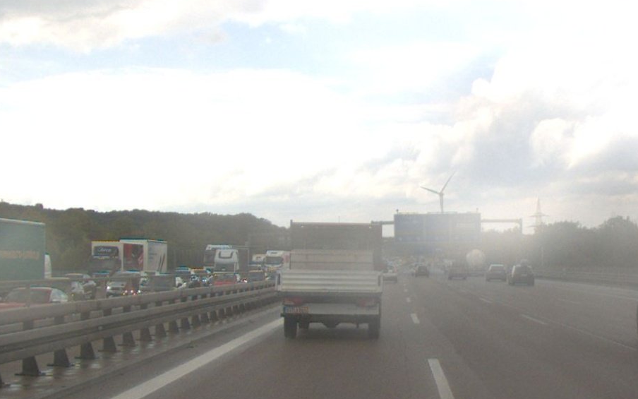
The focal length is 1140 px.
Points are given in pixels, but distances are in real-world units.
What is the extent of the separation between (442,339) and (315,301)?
9.23 ft

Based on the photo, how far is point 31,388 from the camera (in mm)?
12911

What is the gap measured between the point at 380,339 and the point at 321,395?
9.00m

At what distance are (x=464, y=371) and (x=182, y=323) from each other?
10.7 meters

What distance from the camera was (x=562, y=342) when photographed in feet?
70.4

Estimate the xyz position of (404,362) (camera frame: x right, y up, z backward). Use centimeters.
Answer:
(129, -235, -1710)

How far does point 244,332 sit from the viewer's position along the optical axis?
24.5 metres

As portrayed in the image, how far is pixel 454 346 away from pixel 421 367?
4163mm

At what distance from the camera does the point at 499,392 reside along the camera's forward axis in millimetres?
12972

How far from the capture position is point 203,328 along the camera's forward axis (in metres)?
24.6

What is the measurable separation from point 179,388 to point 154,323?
21.5 feet

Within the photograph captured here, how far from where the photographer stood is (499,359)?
17.9 m

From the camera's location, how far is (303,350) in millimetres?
19586

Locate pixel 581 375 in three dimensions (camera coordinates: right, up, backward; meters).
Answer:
(3.53, -2.26, -15.07)

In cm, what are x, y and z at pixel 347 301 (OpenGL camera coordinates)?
(60, -203, -2362)

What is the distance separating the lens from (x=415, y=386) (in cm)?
1380

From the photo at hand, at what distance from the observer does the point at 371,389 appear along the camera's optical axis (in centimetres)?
1346

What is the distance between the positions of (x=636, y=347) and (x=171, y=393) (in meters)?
10.3
